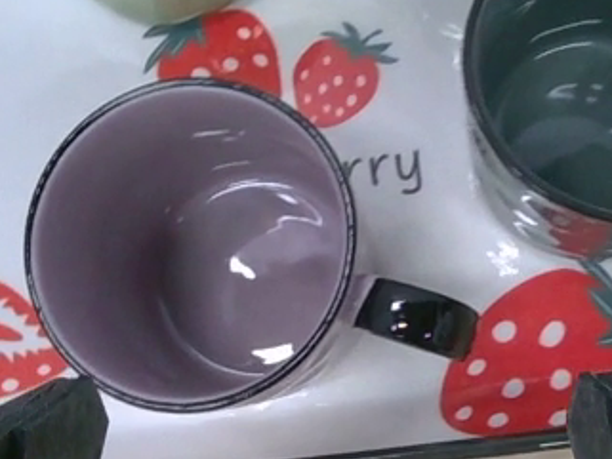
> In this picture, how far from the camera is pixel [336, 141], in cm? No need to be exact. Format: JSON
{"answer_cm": 31}
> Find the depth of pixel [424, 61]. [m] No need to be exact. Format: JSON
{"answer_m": 0.31}
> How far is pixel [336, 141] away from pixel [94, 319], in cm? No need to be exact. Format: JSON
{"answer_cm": 11}
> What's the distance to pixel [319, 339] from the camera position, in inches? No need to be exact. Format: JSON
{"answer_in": 8}
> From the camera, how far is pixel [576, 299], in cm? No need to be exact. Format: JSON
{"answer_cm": 28}
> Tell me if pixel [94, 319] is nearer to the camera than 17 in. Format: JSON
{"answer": true}
